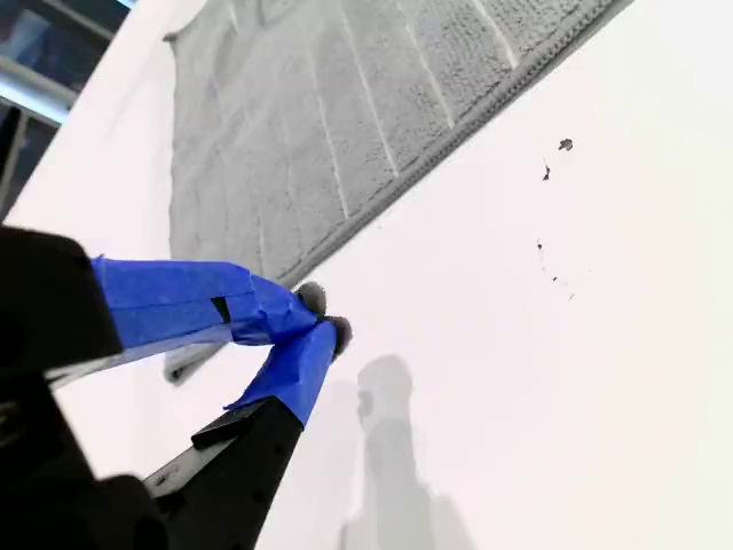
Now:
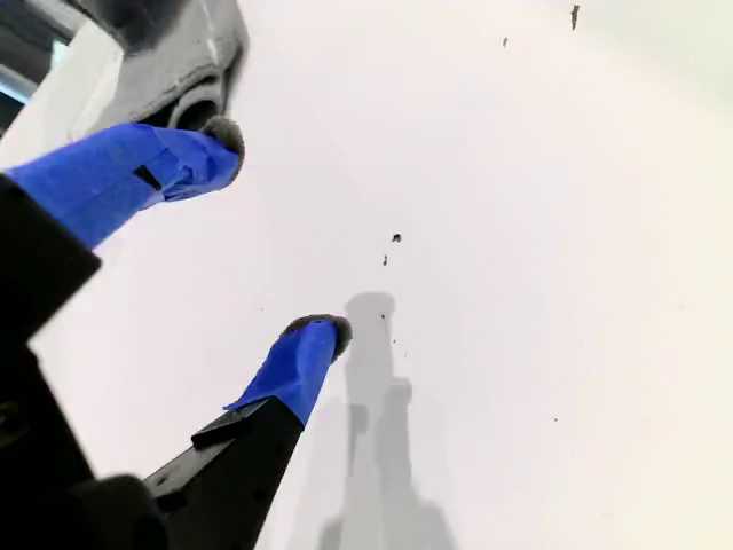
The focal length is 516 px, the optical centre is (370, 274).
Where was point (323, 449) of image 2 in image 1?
[453, 397]
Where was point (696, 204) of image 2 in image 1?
out of view
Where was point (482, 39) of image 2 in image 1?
out of view
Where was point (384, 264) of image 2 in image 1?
[543, 174]
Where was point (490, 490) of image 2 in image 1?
[698, 484]
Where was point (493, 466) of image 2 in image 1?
[704, 454]
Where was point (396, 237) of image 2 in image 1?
[563, 139]
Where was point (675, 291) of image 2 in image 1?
out of view
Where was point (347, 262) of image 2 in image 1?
[490, 172]
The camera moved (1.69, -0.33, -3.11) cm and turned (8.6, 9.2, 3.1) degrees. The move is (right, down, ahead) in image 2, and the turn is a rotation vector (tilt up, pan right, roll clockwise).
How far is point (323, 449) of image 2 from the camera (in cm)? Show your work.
Same point in image 1: (453, 397)
Lens distortion: small
Corrected for the turn = (453, 397) rotated by (-8.6, -9.2, -3.1) degrees = (380, 478)
Disparity in x = 380 - 323 = 57 px
Pixels from centre = 380 - 370 = 10 px
Depth = (focal length * move right - pixels from centre * move ahead) / disparity = (516 * 1.69 - 10 * (-3.11)) / 57 = (872.04 - (-31.1)) / 57 = 903.14 / 57 = 15.8 cm
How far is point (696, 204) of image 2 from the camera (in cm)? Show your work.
Same point in image 1: out of view, so can't triangulate
Depth by eye: about 12.0 cm
